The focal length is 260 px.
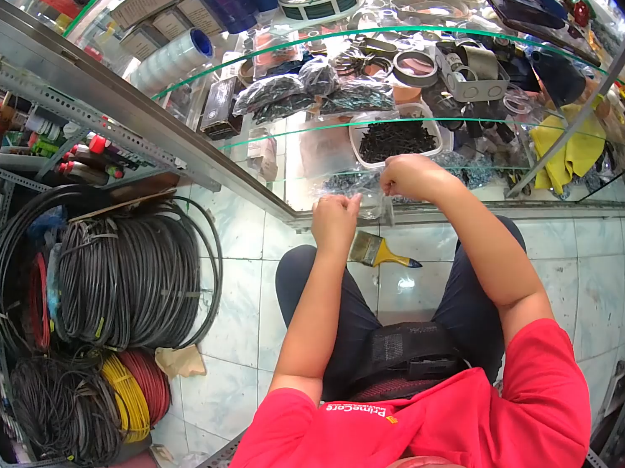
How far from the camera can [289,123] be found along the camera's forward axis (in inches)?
31.69

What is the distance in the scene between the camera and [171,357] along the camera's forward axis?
0.890m

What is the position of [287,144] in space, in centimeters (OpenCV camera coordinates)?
(-7.8, -28.6, 78.9)

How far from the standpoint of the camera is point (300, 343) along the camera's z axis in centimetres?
35.7

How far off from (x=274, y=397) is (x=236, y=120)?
42.6 centimetres

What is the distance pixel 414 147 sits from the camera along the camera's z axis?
0.455m

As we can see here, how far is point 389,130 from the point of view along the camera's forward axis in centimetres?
47.9

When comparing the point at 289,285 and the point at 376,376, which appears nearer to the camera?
the point at 376,376

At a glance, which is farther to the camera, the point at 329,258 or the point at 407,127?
the point at 407,127

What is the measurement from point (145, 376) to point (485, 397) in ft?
4.016

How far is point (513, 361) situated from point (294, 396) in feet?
0.901

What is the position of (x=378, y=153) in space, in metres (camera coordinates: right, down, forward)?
(0.130, -0.158, 0.476)

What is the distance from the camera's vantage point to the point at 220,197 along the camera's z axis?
1.052 m

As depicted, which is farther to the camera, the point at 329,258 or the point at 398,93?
the point at 398,93

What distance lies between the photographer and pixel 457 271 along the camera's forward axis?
1.327 feet

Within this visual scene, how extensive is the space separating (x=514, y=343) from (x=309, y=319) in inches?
11.39

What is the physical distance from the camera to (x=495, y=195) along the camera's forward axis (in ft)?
1.941

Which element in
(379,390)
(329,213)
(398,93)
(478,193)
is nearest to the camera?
(379,390)

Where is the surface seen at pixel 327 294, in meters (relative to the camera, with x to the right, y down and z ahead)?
(0.024, 0.091, 0.381)

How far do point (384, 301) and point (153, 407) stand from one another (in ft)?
3.550

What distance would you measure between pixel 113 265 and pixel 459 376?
3.238 ft

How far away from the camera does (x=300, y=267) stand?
1.557 ft

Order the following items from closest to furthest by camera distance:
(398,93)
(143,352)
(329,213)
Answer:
(329,213), (398,93), (143,352)
